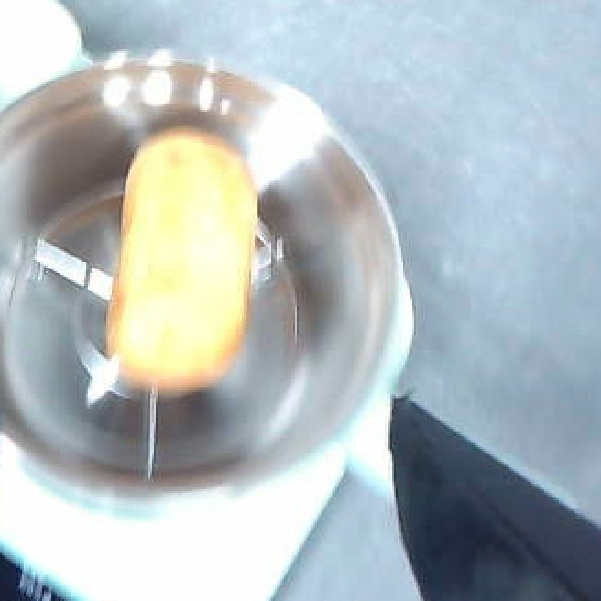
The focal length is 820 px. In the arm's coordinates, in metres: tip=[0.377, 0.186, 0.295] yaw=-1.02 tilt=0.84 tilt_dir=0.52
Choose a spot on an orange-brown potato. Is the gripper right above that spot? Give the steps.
Orange-brown potato: at (174, 328)
Spot straight below the gripper: (166, 563)
Gap right in the image ~ -0.001 m
Gap up in the image ~ 0.062 m
Image right, in the arm's axes = (cos(yaw), sin(yaw)) = (cos(-1.02), sin(-1.02)) = (0.523, -0.852)
Image up, in the arm's axes = (-sin(yaw), cos(yaw)) = (0.852, 0.523)
Move = gap right * image right + gap up * image up = -0.001 * (0.523, -0.852) + 0.062 * (0.852, 0.523) = (0.052, 0.033) m
New position = tip + move = (0.377, 0.186) + (0.052, 0.033) = (0.429, 0.219) m
Distance to move = sqrt(0.052**2 + 0.033**2) = 0.062 m
Lined up (within 0.02 m)? 0.062 >= 0.02, so no
